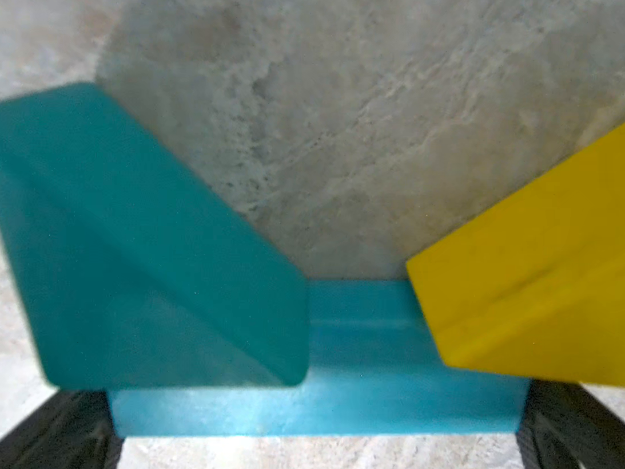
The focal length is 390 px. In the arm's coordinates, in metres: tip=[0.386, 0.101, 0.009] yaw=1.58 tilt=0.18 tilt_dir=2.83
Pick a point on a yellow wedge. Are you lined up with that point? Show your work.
Yellow wedge: at (598, 252)
Going straight down, the gripper lands at: (315, 394)
Offset right in the picture ~ 0.044 m
Offset up in the picture ~ 0.048 m
Picture right, in the arm's axes = (cos(yaw), sin(yaw)) = (cos(1.58), sin(1.58)) = (-0.009, 1.000)
Picture up, in the arm's axes = (-sin(yaw), cos(yaw)) = (-1.000, -0.009)
Move = offset right * picture right + offset up * picture up = 0.044 * (-0.009, 1.000) + 0.048 * (-1.000, -0.009) = (-0.048, 0.044) m
Target = tip + move = (0.386, 0.101) + (-0.048, 0.044) = (0.338, 0.145) m
Length of the move = sqrt((-0.048)**2 + 0.044**2) = 0.065 m
Lined up (within 0.02 m)? 0.065 >= 0.02, so no
